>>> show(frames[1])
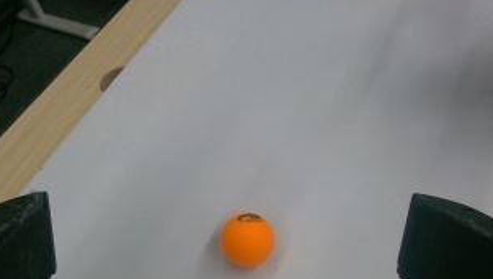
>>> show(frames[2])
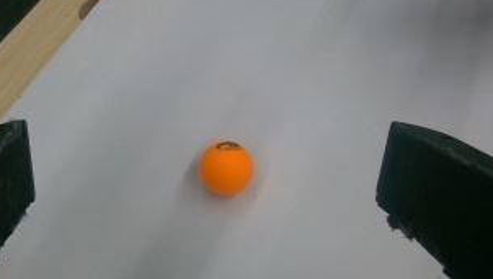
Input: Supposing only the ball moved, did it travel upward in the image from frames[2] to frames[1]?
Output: no
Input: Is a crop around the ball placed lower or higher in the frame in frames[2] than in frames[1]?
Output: higher
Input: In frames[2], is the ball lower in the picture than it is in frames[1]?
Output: no
